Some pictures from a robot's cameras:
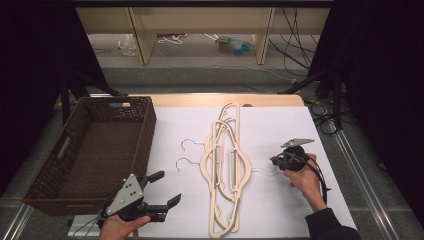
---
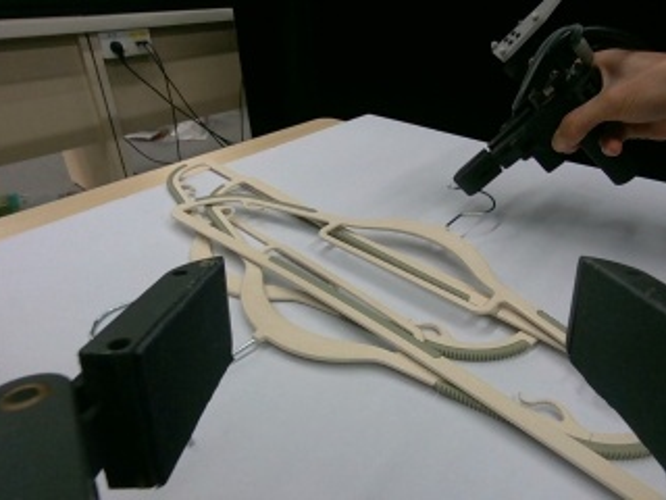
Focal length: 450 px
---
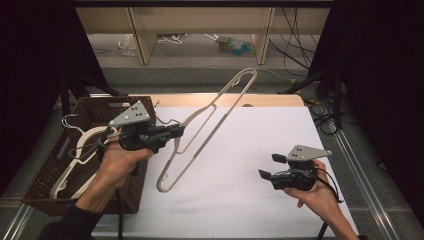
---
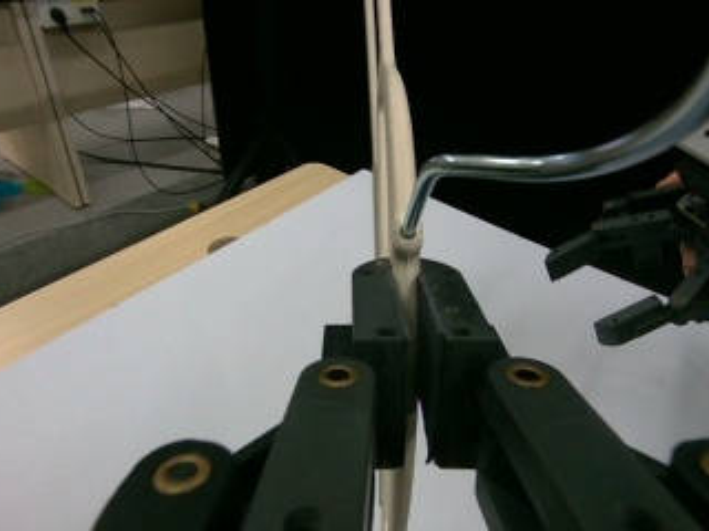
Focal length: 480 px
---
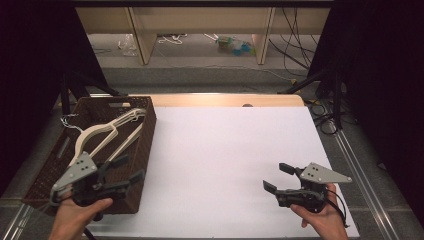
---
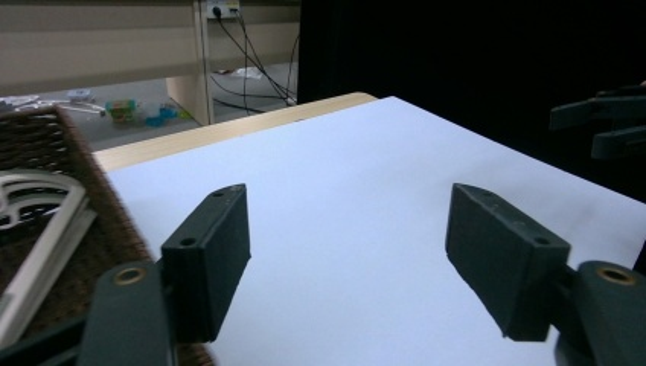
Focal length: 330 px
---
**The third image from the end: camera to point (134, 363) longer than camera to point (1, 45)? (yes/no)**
no

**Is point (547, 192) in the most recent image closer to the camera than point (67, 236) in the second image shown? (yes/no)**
no

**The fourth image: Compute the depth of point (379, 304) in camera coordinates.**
0.089 meters

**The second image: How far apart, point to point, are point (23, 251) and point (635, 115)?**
0.499 meters

